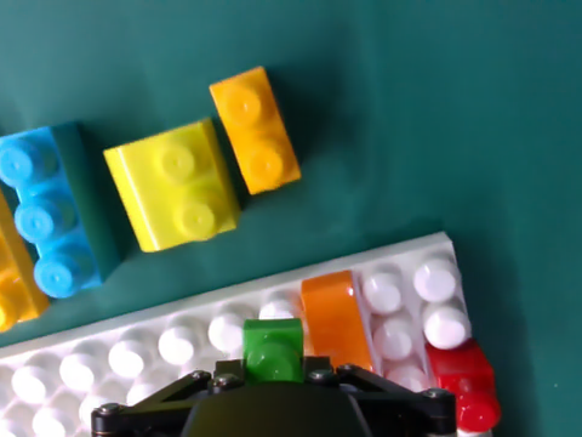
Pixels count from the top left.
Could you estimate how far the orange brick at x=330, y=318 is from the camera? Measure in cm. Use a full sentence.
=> The camera's distance to the orange brick at x=330, y=318 comes out to 32.3 cm.
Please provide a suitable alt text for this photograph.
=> A black gripper holds a green toy brick above a white studded baseplate, with other colourful bricks nearby.
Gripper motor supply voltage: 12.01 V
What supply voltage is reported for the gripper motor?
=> The reported gripper motor supply voltage is 12.01 V.
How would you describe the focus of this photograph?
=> Slightly soft, but objects remain clear.
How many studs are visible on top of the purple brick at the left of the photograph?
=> The brick is blue; three studs are visible.
